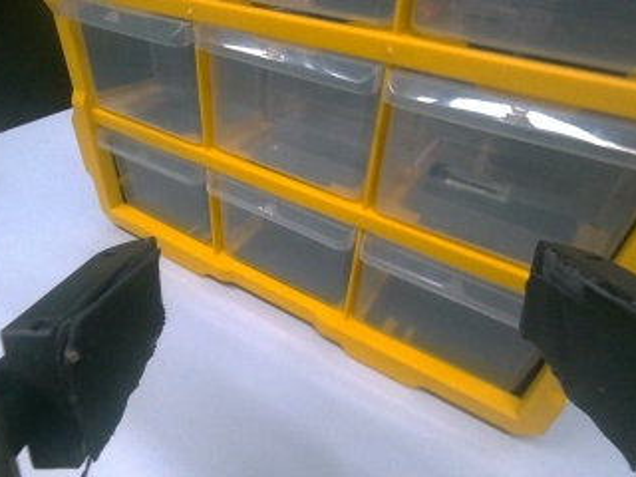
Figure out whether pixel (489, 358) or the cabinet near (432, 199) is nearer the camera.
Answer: the cabinet near (432, 199)
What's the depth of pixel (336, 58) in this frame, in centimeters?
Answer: 21.0 cm
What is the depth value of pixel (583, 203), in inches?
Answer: 7.5 in
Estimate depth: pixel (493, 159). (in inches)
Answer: 7.9 in
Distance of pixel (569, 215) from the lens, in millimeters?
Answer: 196 mm
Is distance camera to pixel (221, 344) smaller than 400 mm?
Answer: yes
